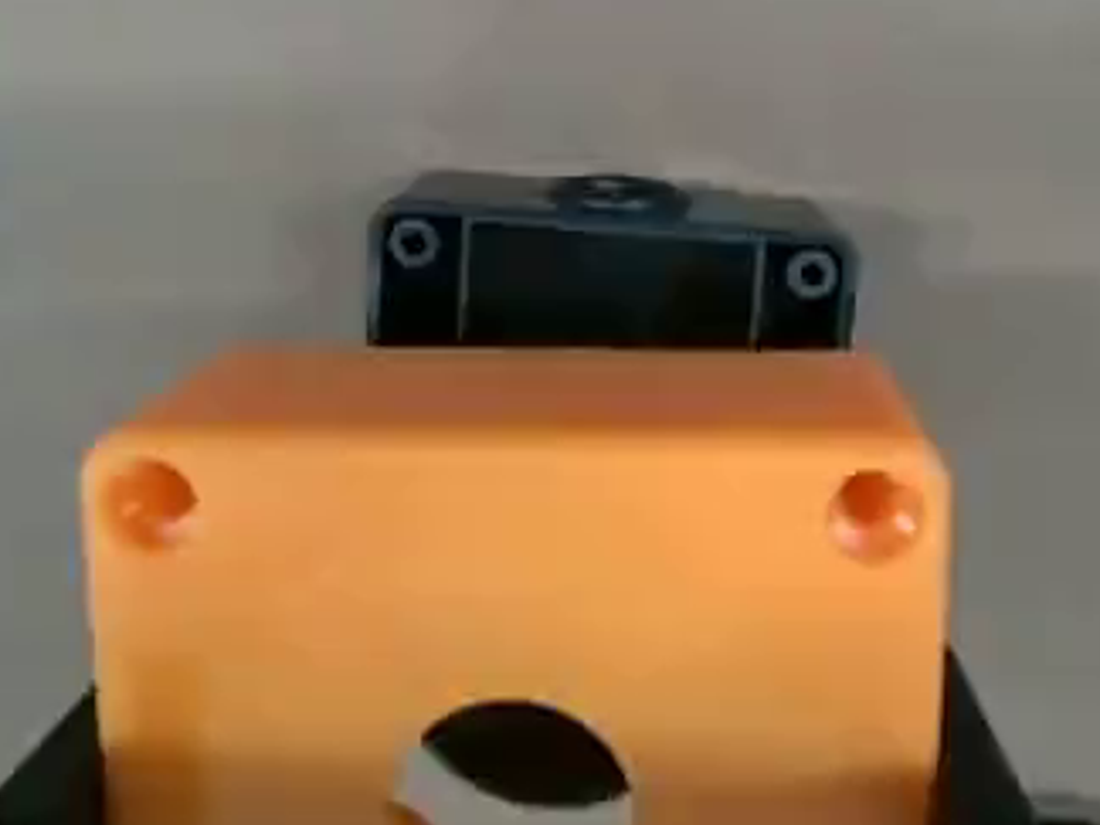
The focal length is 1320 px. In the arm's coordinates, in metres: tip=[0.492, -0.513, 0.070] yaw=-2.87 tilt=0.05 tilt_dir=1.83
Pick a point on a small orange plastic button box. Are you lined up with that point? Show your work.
Small orange plastic button box: pixel (673, 555)
Spot straight below the gripper: (547, 676)
Gap right in the picture ≈ 0.014 m
Gap up in the picture ≈ 0.031 m
Picture right, in the arm's axes = (cos(yaw), sin(yaw)) = (cos(-2.87), sin(-2.87)) = (-0.963, -0.268)
Picture up, in the arm's axes = (-sin(yaw), cos(yaw)) = (0.268, -0.963)
Move = gap right × picture right + gap up × picture up = 0.014 × (-0.963, -0.268) + 0.031 × (0.268, -0.963) = (-0.005, -0.034) m
Target = tip + move = (0.492, -0.513) + (-0.005, -0.034) = (0.487, -0.547) m
Length of the move = √((-0.005)² + (-0.034)²) = 0.034 m
Lined up (within 0.02 m)? 0.034 ≥ 0.02, so no
